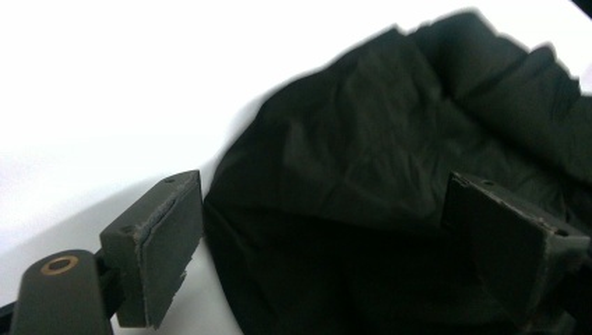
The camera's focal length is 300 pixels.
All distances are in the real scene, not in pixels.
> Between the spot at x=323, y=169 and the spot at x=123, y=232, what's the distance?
They're about 0.081 m apart.
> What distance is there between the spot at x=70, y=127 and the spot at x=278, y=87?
Roughly 0.096 m in a straight line.
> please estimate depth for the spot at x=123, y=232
Roughly 0.060 m from the viewpoint.
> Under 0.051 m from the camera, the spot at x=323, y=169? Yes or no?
No.
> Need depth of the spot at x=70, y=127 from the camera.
Estimated at 0.119 m.
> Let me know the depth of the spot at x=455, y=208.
It's 0.094 m away.
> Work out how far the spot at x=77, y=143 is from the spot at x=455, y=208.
Straight line: 0.139 m.
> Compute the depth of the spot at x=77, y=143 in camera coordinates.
0.117 m.
